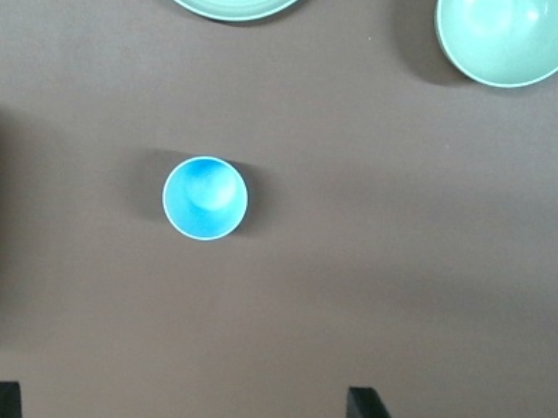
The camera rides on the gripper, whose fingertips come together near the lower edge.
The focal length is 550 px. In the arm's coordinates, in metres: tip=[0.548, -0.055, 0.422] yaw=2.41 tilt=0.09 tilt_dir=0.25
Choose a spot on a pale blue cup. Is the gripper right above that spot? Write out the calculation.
Pale blue cup: pixel (204, 198)
Where the gripper would land: (229, 203)
Offset right in the picture ~ -0.027 m
Offset up in the picture ~ 0.005 m
Picture right, in the arm's axes = (cos(yaw), sin(yaw)) = (cos(2.41), sin(2.41)) = (-0.744, 0.668)
Picture up, in the arm's axes = (-sin(yaw), cos(yaw)) = (-0.668, -0.744)
Move = offset right * picture right + offset up * picture up = -0.027 * (-0.744, 0.668) + 0.005 * (-0.668, -0.744) = (0.017, -0.022) m
New position = tip + move = (0.548, -0.055) + (0.017, -0.022) = (0.565, -0.077) m
Length of the move = sqrt(0.017**2 + (-0.022)**2) = 0.028 m
Lined up (within 0.02 m)? 0.028 >= 0.02, so no
